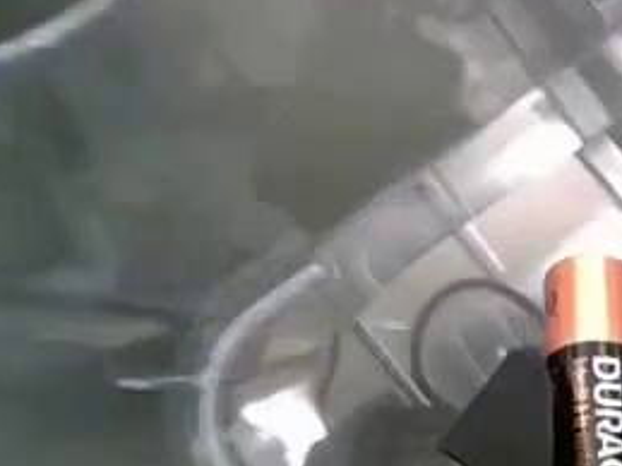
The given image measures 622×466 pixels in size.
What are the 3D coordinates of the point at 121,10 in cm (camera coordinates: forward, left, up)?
(18.8, 4.0, 4.9)

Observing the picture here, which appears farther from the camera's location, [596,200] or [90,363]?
[90,363]

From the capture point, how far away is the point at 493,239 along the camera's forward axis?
0.15 metres

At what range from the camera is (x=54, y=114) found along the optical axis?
189mm

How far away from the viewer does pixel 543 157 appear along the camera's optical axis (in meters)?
0.15

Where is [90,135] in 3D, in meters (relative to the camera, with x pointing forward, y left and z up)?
(0.185, 0.046, 0.021)

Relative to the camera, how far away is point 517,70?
158 mm

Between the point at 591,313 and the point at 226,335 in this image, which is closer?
the point at 591,313

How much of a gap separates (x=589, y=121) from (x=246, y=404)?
0.09 m

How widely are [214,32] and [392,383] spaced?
0.280ft

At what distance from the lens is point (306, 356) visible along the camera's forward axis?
0.16 metres

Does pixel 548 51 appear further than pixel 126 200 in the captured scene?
No

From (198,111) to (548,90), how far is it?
0.07 m

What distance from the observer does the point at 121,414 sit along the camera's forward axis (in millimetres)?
172

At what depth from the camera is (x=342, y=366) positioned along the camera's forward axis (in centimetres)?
15.9

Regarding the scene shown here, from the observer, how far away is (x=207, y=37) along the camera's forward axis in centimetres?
18.1

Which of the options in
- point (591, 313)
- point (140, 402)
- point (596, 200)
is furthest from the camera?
point (140, 402)

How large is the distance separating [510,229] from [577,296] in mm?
50

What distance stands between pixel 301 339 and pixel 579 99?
7.5cm

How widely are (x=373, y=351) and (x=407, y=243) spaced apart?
0.02m

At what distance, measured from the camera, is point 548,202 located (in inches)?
5.96

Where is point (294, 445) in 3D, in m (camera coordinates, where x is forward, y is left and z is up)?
(0.159, 0.003, -0.042)

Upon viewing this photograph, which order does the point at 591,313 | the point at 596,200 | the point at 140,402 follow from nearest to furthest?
the point at 591,313 < the point at 596,200 < the point at 140,402
